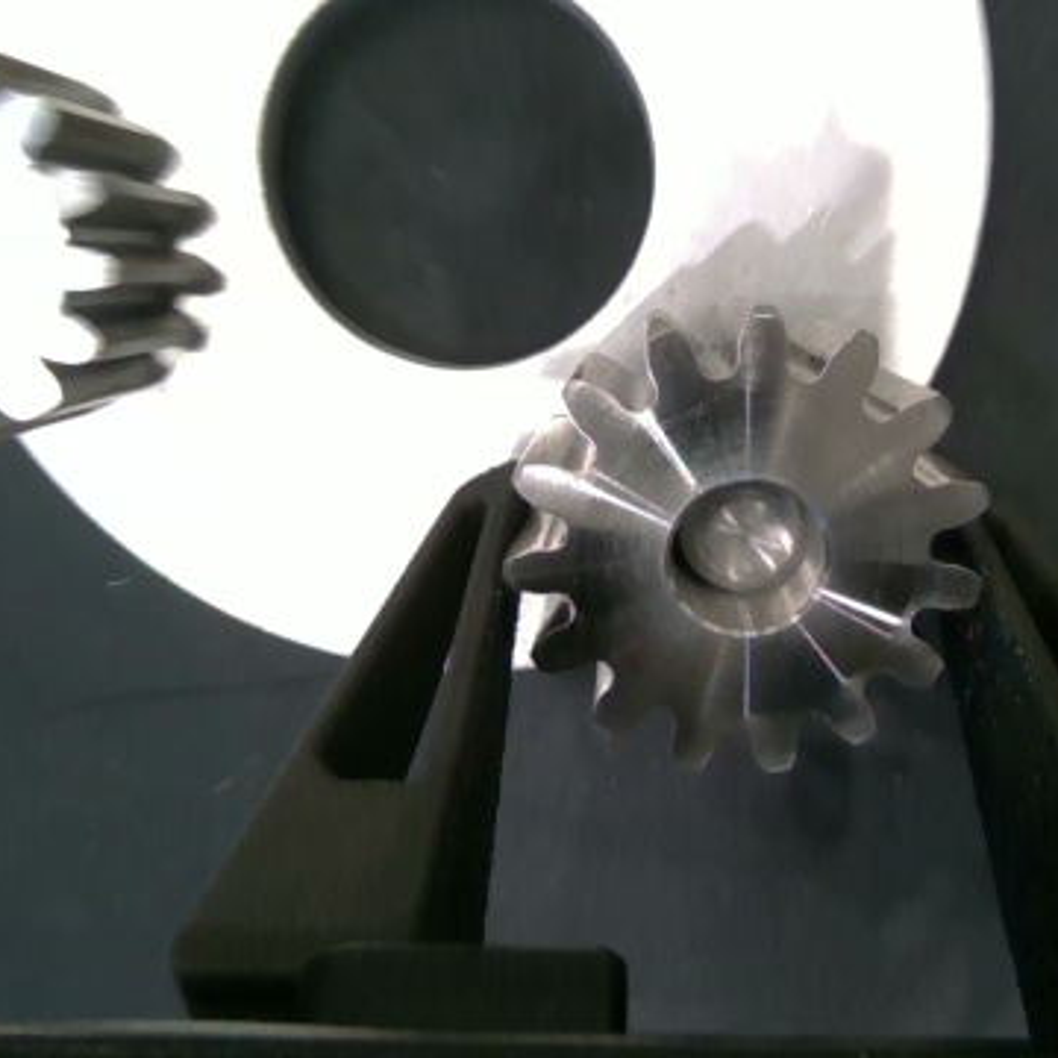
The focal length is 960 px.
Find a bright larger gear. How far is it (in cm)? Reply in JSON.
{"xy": [739, 486], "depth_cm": 9.8}
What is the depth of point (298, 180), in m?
0.13
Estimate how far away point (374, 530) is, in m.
0.14
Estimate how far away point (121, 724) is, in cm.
15.1
